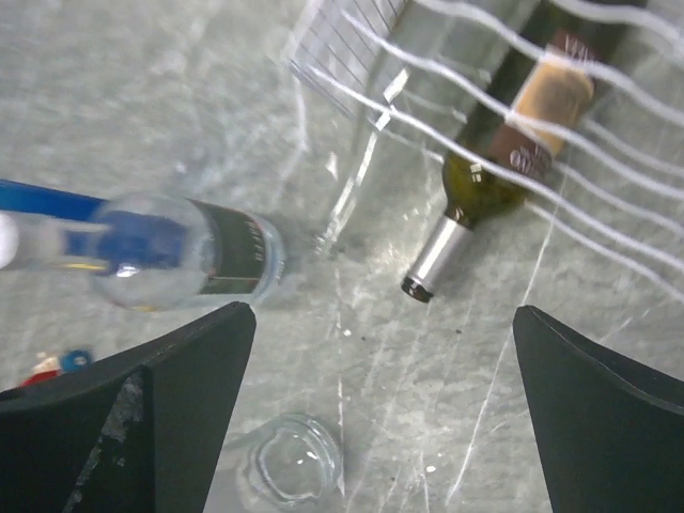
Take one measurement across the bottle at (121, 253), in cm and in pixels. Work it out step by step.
Actual span: about 7.9 cm
Edges: (121, 197), (121, 306)
Span in the image = 306 - 197 = 109 px
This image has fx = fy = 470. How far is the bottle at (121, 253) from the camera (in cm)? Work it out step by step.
Distance from the camera = focal length * actual span / span in the image = 470 * 7.9 / 109 = 34.1 cm
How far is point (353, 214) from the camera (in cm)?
44.6
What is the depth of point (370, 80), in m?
0.36
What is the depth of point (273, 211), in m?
0.47
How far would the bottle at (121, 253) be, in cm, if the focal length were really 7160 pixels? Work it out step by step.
Distance from the camera = focal length * actual span / span in the image = 7160 * 7.9 / 109 = 518.9 cm
